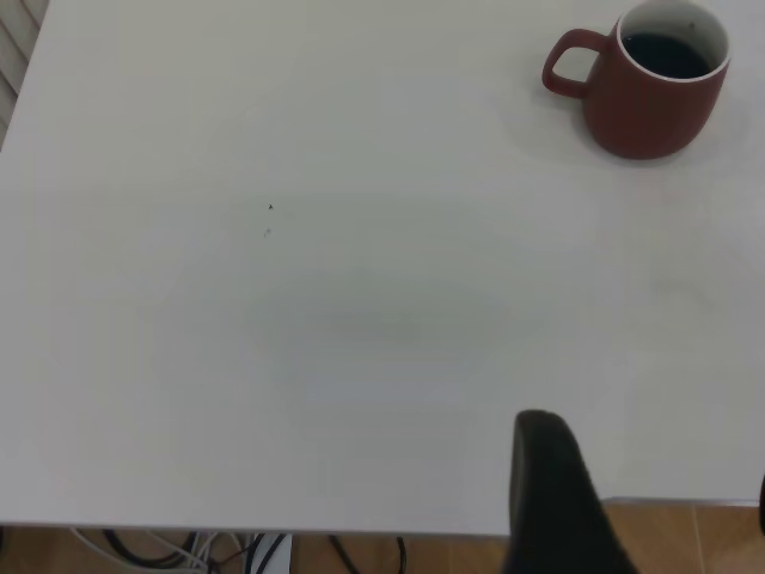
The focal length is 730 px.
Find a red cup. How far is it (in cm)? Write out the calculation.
Pixel: (643, 114)
Endpoints: (612, 31), (700, 128)
Size in pixels = √((700 - 612)² + (128 - 31)²) = 131 px
Actual size ≈ 9.6 cm
Distance from the camera = focal length × actual size / size in pixels = 730 × 9.6 / 131 = 53.5 cm
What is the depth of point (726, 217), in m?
0.529
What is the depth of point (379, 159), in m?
0.552
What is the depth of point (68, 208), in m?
0.535
